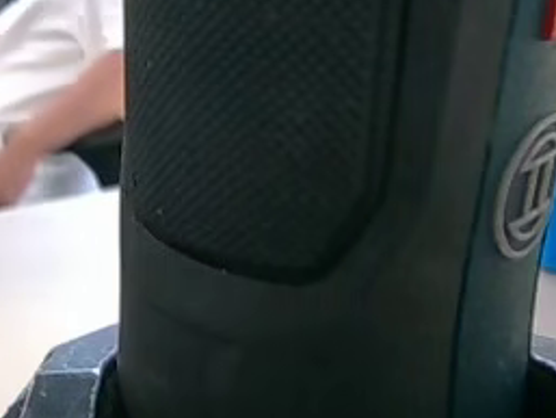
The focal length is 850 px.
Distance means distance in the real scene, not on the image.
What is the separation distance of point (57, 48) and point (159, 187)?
1306mm

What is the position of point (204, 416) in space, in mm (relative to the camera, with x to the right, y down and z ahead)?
(-6, 17, 68)

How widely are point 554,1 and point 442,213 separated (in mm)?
16

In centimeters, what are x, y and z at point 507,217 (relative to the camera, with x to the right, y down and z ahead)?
(1.6, 0.1, 6.2)

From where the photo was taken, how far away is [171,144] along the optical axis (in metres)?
0.063

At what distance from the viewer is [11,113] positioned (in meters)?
1.282

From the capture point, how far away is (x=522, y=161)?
0.201 feet

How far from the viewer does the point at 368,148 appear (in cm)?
5.8

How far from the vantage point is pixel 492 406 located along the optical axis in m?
0.070

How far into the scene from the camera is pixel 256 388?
0.213 ft

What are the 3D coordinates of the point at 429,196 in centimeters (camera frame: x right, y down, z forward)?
(1.0, -0.1, 5.9)

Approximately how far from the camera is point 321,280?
0.061m

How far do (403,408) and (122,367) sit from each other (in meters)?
0.026

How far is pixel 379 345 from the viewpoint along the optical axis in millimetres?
62

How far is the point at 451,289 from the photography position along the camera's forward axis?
0.062 metres
